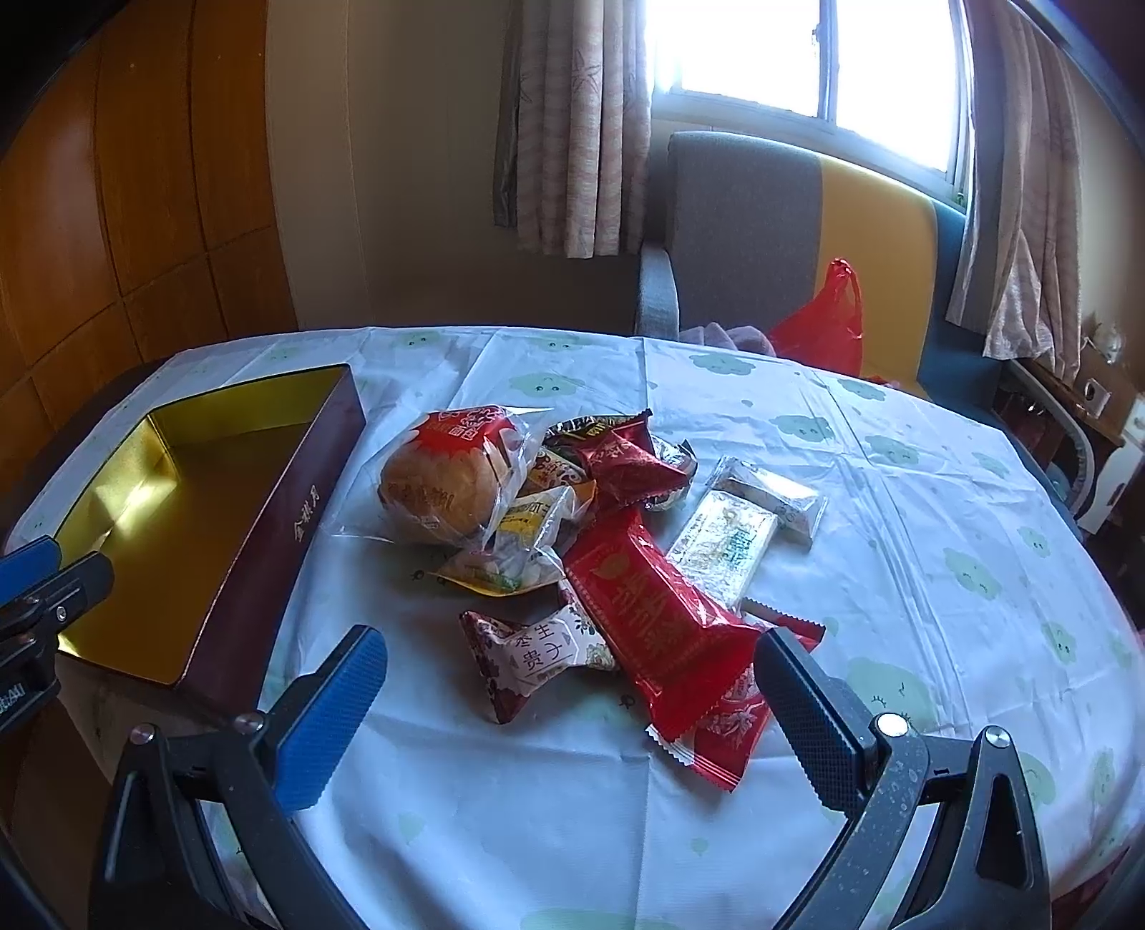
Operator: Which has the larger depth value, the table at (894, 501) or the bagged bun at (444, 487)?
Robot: the table
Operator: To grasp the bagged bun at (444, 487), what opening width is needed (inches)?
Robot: approximately 3.1 inches
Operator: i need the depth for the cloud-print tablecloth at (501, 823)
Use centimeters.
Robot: approximately 14.0 centimeters
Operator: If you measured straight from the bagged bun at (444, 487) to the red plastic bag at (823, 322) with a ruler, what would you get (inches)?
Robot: approximately 27.3 inches
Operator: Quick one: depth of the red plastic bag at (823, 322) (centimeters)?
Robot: approximately 60.8 centimeters
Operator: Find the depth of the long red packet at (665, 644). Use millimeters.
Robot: approximately 183 millimeters
